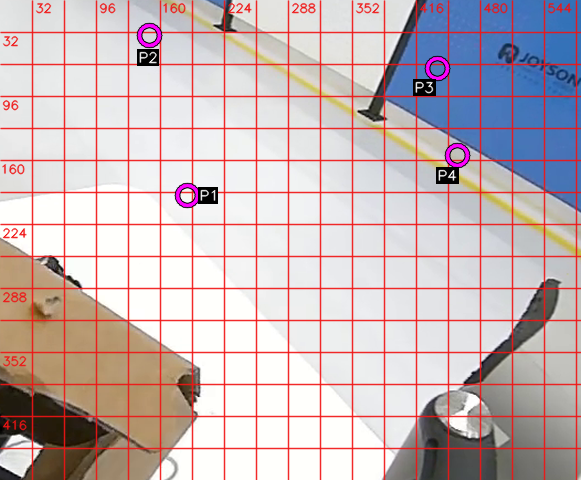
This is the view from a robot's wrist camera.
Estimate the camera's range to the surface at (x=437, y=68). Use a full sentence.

The distance between the lens and the surface at (x=437, y=68) is 3.10 metres.

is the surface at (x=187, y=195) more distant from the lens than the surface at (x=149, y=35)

no

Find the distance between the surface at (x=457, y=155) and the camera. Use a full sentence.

The surface at (x=457, y=155) sits 3.16 metres from the camera.

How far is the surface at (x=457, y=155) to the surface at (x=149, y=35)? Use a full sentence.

The surface at (x=149, y=35) lies at a distance from the surface at (x=457, y=155) of about 1.95 metres.

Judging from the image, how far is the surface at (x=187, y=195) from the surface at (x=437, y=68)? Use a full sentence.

The Euclidean distance from the surface at (x=187, y=195) to the surface at (x=437, y=68) measures 1.81 metres.

